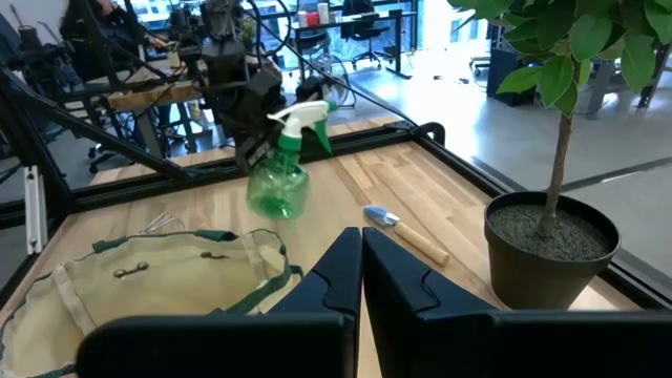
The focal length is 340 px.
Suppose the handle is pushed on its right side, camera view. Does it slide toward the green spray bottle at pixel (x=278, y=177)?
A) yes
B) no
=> A
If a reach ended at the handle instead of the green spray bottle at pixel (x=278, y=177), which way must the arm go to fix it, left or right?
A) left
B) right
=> A
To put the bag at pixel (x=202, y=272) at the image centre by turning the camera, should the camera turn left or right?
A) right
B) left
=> B
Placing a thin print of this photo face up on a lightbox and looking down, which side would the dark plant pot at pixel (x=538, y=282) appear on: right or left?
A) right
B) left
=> A
